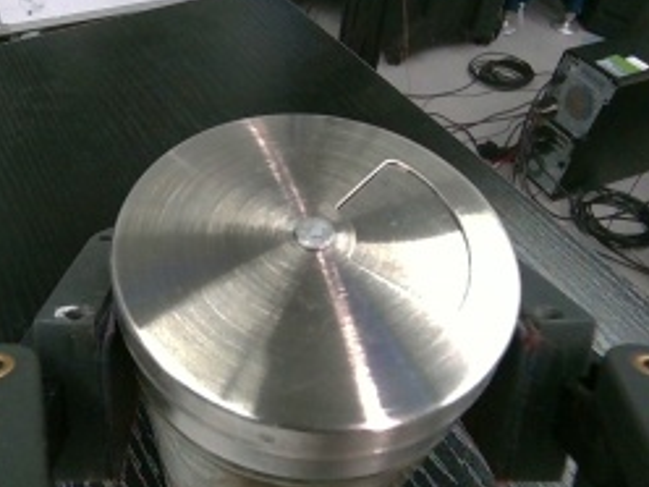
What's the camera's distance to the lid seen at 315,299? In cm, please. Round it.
~6 cm.
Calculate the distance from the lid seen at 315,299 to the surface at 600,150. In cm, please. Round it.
~164 cm.
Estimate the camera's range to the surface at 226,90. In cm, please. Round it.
~26 cm.
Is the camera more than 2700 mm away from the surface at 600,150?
No.
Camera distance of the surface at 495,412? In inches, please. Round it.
~3 in.
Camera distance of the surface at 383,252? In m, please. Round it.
~0.07 m.
